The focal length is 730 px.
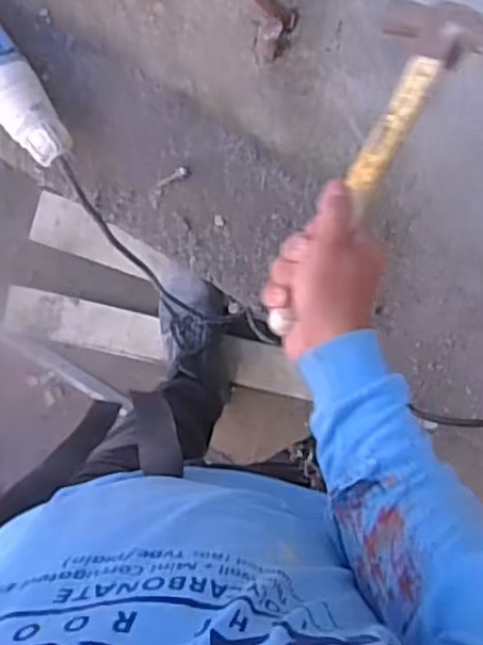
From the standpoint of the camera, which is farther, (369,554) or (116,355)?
(116,355)

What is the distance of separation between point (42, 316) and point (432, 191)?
95.5cm

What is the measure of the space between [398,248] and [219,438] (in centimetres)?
82.0

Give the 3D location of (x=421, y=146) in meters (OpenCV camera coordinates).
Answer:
(0.156, -0.152, 0.616)

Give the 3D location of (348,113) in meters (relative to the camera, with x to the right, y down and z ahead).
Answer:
(0.093, -0.180, 0.620)

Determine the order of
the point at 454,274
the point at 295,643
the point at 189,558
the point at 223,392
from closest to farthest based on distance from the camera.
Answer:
1. the point at 295,643
2. the point at 189,558
3. the point at 454,274
4. the point at 223,392

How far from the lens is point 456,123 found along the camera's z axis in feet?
1.989

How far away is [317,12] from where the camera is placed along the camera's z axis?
2.003ft

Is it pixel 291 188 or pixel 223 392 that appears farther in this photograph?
pixel 223 392

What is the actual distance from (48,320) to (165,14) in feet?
2.869

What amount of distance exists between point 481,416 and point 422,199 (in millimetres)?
202

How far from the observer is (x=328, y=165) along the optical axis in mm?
628

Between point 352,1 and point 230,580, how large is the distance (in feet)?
1.594

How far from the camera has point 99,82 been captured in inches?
25.09

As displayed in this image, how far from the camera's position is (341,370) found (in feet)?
1.539

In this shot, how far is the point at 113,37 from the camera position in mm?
631

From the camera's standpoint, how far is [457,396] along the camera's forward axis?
0.639m

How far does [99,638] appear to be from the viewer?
0.916 ft

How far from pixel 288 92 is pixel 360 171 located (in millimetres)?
144

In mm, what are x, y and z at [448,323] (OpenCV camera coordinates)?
(186, 1, 634)

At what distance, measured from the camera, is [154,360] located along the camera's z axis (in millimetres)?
1389

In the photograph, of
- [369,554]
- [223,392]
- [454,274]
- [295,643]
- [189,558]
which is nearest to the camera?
[295,643]

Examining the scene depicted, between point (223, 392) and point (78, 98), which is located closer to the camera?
point (78, 98)
